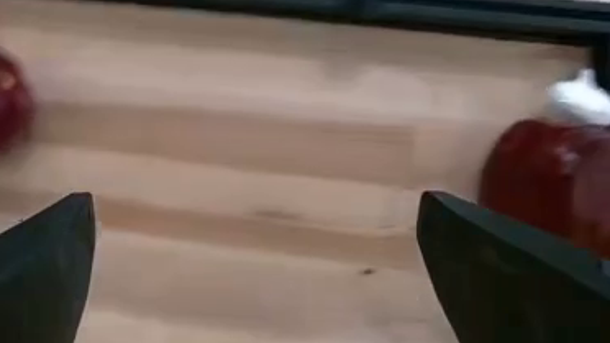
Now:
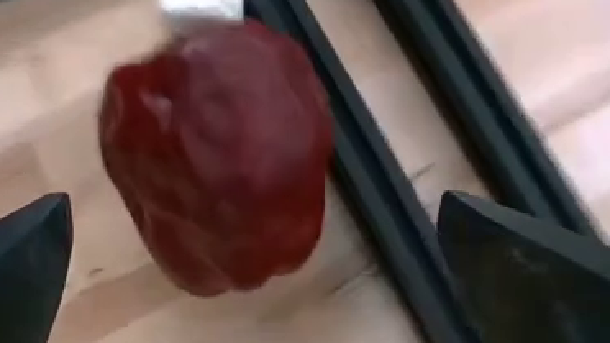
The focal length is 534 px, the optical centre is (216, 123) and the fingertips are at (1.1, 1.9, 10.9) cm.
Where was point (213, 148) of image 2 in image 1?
[591, 198]
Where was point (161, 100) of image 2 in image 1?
[571, 154]
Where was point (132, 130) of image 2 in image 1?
[518, 158]
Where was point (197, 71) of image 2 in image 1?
[607, 150]
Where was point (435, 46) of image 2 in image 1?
out of view
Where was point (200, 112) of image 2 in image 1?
[594, 173]
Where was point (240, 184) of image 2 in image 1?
[592, 227]
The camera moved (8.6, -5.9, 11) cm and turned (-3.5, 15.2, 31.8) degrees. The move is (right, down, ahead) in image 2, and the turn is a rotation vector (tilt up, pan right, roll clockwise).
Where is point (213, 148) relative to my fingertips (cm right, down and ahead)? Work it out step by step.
In image 1: (591, 198)
Lens distortion: small
Corrected for the turn = (591, 198) rotated by (3.5, -15.2, -31.8) degrees = (393, 12)
Disparity in x = 393 - 213 = 180 px
Pixels from centre = 393 - 216 = 177 px
Depth = (focal length * move right - pixels from centre * move ahead) / disparity = (534 * 8.6 - 177 * 11) / 180 = (4592.4 - 1947) / 180 = 2645.4 / 180 = 14.7 cm
Right of the camera = (x - centre x) * depth / focal length = (213 - 216) * 14.7 / 534 = -0.1 cm
Down from the camera = (y - centre y) * depth / focal length = (148 - 123) * 14.7 / 534 = 0.7 cm
From the fingertips = (right, down, depth) - fingertips = (-0.1, 0.7, 14.7) - (1.1, 1.9, 10.9) = (-1.2, -1.2, 3.8) cm
Between the fingers? no
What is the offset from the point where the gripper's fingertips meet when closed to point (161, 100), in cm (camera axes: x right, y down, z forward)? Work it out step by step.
In image 1: (571, 154)
Lens distortion: small
Corrected for the turn = (571, 154) rotated by (3.5, -15.2, -31.8) degrees = (362, -13)
Disparity in x = 362 - 161 = 201 px
Pixels from centre = 362 - 216 = 146 px
Depth = (focal length * move right - pixels from centre * move ahead) / disparity = (534 * 8.6 - 146 * 11) / 201 = (4592.4 - 1606) / 201 = 2986.4 / 201 = 14.9 cm
Right of the camera = (x - centre x) * depth / focal length = (161 - 216) * 14.9 / 534 = -1.5 cm
Down from the camera = (y - centre y) * depth / focal length = (100 - 123) * 14.9 / 534 = -0.6 cm
From the fingertips = (right, down, depth) - fingertips = (-1.5, -0.6, 14.9) - (1.1, 1.9, 10.9) = (-2.6, -2.5, 4.0) cm
Between the fingers? no
